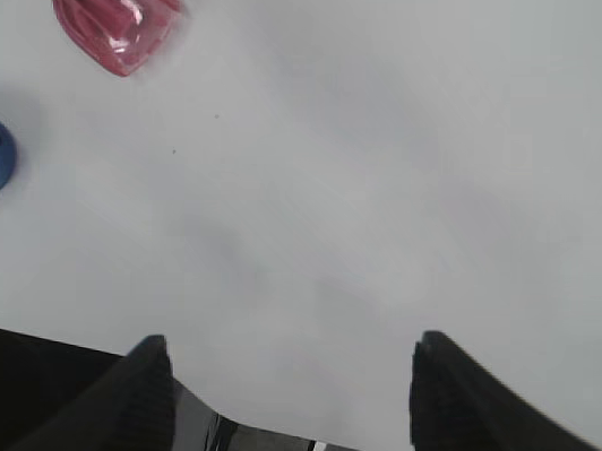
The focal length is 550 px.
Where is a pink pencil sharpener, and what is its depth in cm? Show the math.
Pixel: (118, 22)
Edge pixels: (65, 29), (171, 29)
Size in pixels = 171 - 65 = 106 px
True size ≈ 3.8 cm
Depth = focal length · true size / size in pixels = 550 · 3.8 / 106 = 19.7 cm
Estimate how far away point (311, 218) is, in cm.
24.7
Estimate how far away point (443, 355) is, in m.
0.103
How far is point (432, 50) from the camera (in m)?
0.222
